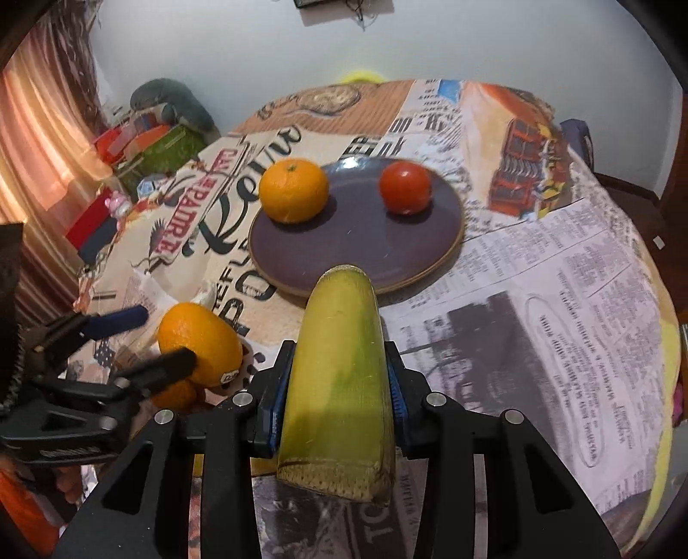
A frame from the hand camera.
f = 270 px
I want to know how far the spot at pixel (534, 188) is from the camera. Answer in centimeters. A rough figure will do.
21 centimeters.
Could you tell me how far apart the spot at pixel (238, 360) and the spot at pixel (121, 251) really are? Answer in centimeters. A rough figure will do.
33 centimeters.
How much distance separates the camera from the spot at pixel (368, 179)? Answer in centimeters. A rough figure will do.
26 centimeters.
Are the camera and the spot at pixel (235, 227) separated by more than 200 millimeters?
Yes.
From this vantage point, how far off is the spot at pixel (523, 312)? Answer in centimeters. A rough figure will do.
15 centimeters.
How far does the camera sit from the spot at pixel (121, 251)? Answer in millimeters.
312 millimeters.
